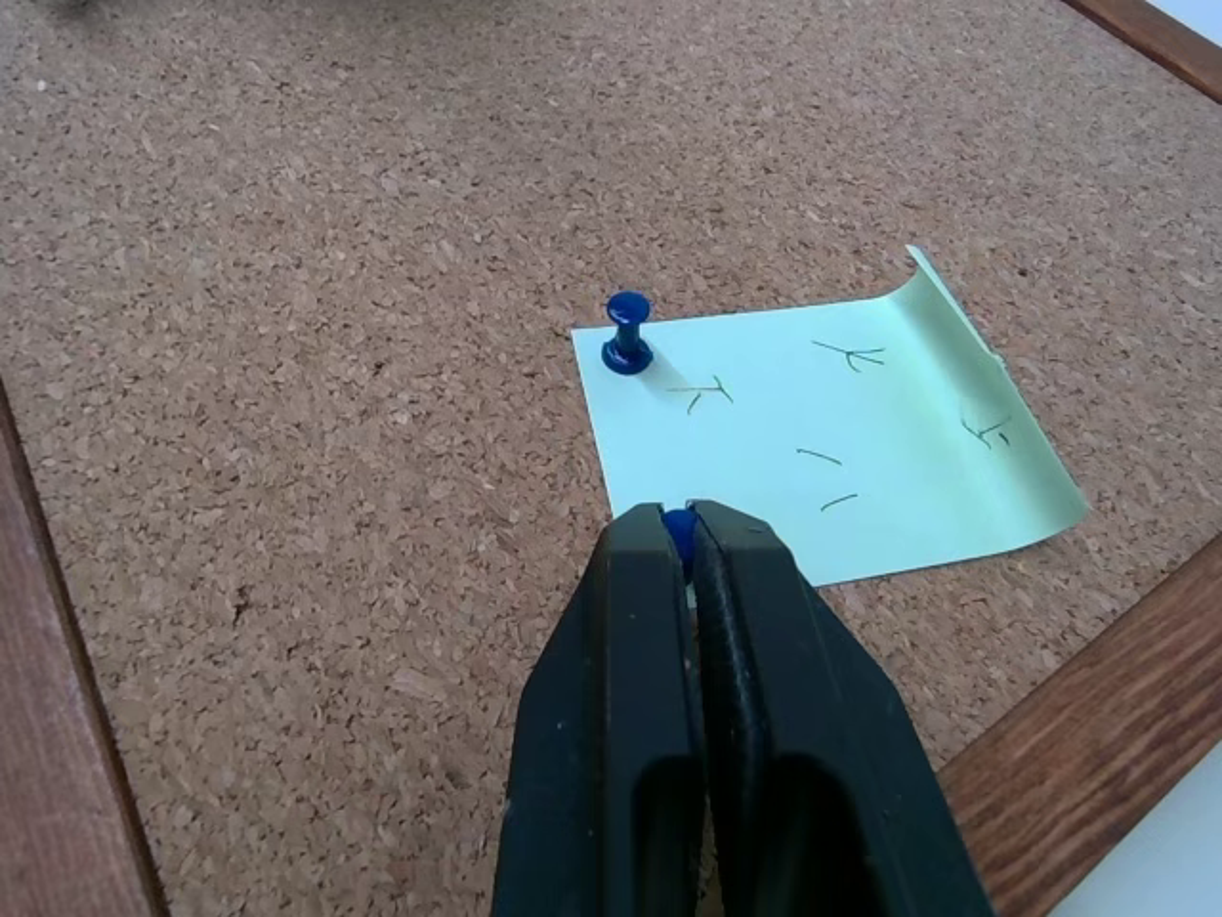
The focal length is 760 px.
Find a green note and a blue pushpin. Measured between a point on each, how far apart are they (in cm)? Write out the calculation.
Green note: at (863, 425), depth ≈ 12.3 cm
Blue pushpin: at (625, 354), depth ≈ 12.3 cm
Offset in the image plane ≈ 4.1 cm
Depth offset = 12.3 − 12.3 = 0.0 cm
Straight-line distance = √(offset in the image plane² + depth offset²) = √(4.1² + 0.0²) = 4.1 cm
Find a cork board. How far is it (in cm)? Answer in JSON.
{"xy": [312, 234], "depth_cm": 13.2}
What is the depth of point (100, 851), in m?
0.08
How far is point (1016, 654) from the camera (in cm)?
10.6
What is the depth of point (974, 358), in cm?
12.8
